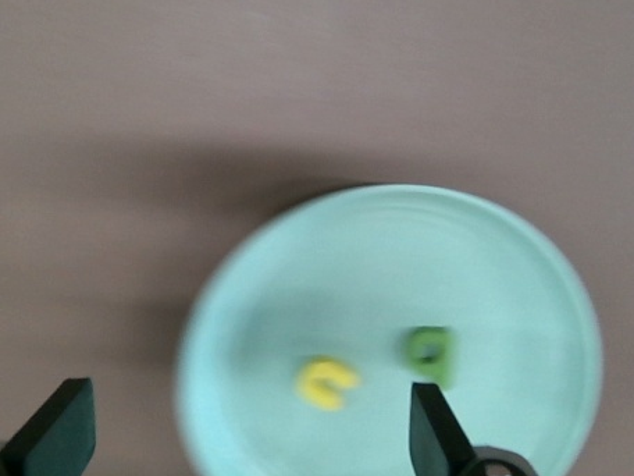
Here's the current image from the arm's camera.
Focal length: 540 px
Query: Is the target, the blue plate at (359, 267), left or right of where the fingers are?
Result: right
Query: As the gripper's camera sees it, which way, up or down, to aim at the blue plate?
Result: up
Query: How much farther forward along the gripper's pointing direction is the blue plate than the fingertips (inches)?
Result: 3.9
